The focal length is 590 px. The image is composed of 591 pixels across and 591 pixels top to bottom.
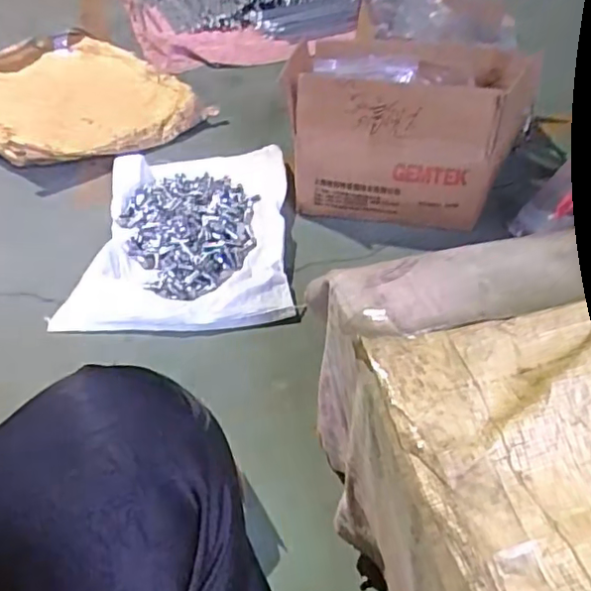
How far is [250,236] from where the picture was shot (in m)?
1.117

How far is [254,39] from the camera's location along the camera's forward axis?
209.9 centimetres

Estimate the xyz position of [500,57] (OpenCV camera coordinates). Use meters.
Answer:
(0.421, -0.490, 1.211)

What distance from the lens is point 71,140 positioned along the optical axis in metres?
1.493

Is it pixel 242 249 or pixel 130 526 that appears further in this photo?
pixel 242 249

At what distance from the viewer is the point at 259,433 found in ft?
2.551

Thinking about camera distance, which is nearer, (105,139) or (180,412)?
(180,412)

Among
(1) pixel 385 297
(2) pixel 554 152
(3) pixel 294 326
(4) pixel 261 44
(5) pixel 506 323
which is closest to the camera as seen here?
(5) pixel 506 323

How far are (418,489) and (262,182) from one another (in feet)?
3.147

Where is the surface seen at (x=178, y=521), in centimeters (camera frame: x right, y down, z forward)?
(-5.7, 11.1, 29.1)

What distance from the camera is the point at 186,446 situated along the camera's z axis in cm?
29.6

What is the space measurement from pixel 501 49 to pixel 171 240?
772 mm

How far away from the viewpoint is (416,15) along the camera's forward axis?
123.5cm

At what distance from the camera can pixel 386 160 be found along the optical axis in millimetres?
1061

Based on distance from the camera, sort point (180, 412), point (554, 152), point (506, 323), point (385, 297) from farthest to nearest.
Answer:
point (554, 152), point (385, 297), point (506, 323), point (180, 412)

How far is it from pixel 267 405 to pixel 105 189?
711 mm

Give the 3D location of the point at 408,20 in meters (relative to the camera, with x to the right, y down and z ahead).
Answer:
(0.237, -0.580, 1.241)

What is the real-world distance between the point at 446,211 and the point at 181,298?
0.511 m

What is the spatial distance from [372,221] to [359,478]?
67.9cm

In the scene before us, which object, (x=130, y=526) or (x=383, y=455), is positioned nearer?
(x=130, y=526)

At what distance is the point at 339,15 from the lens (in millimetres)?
2157

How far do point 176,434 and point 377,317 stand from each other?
0.822 feet

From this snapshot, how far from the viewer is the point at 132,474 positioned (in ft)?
0.901
